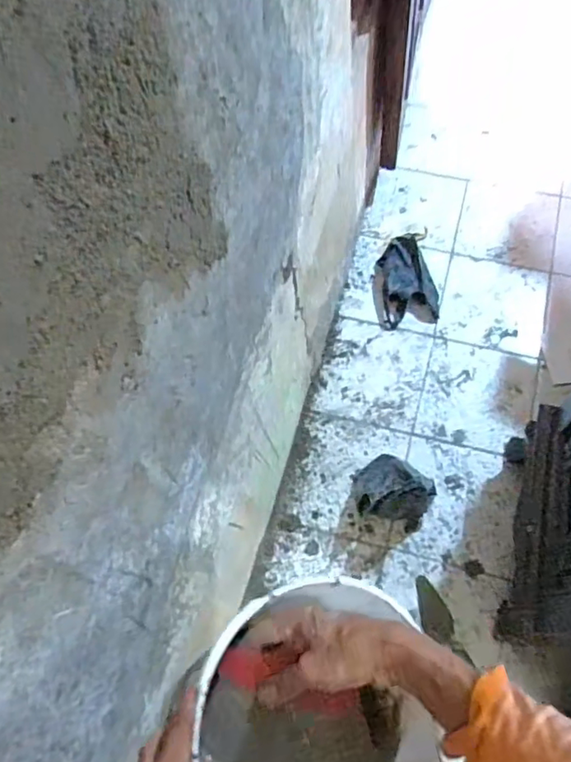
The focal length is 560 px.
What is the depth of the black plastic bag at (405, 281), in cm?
167.4
